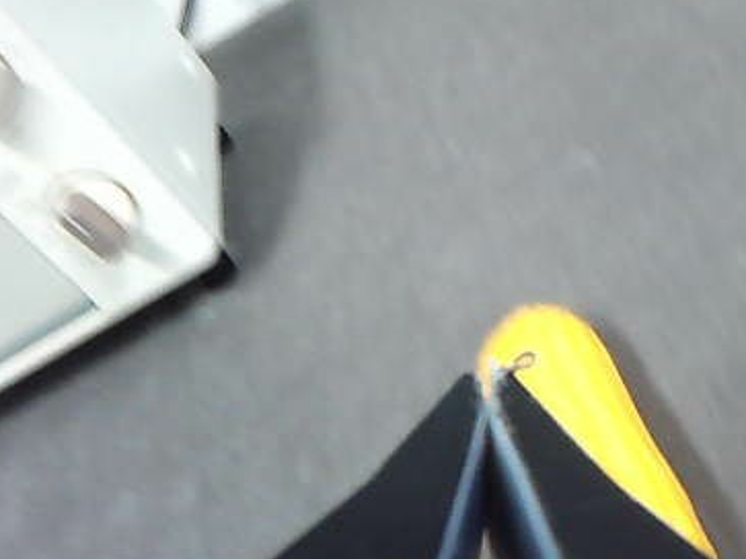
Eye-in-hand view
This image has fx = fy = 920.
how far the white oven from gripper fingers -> 0.329 metres
